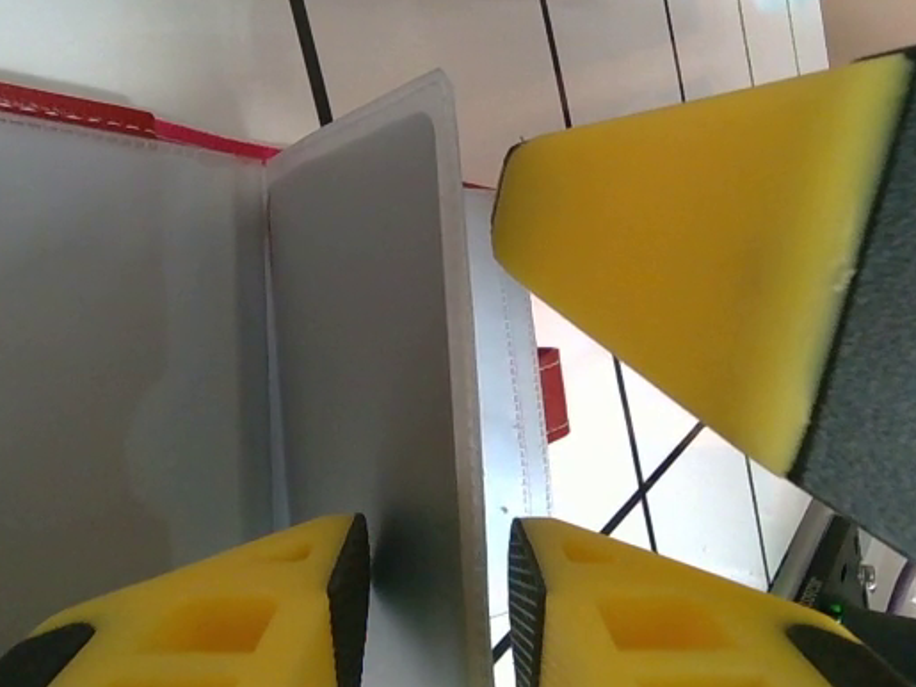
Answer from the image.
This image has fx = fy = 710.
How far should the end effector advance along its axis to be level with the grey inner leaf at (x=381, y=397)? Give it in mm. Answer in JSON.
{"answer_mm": 12}

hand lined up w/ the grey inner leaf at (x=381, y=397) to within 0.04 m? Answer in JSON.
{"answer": true}

